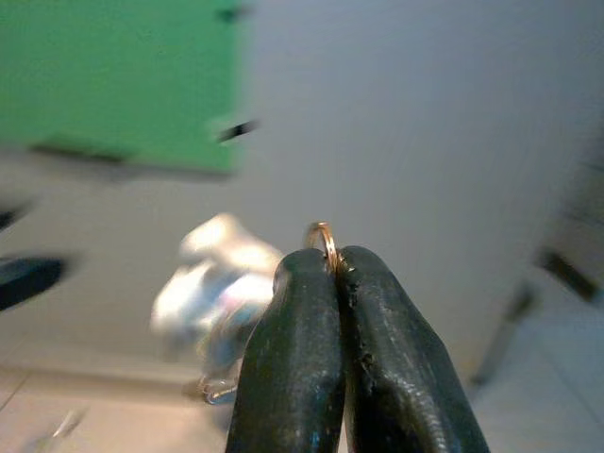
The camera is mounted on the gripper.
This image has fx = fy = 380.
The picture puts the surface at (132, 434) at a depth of 85.2 centimetres.
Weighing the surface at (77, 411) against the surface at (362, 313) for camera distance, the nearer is the surface at (362, 313).
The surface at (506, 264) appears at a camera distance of 81.9 centimetres.
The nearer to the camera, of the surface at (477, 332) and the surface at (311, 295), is the surface at (311, 295).
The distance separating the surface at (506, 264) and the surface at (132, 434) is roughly 90.4 centimetres.
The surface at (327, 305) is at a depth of 6.6 centimetres.
